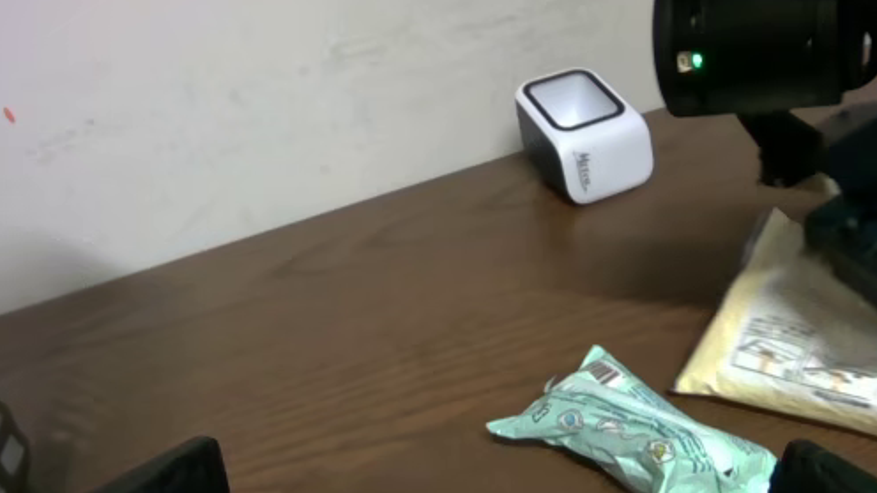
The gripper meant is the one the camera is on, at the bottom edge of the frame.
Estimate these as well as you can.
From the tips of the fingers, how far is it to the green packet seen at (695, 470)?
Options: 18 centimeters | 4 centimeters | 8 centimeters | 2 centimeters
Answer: 18 centimeters
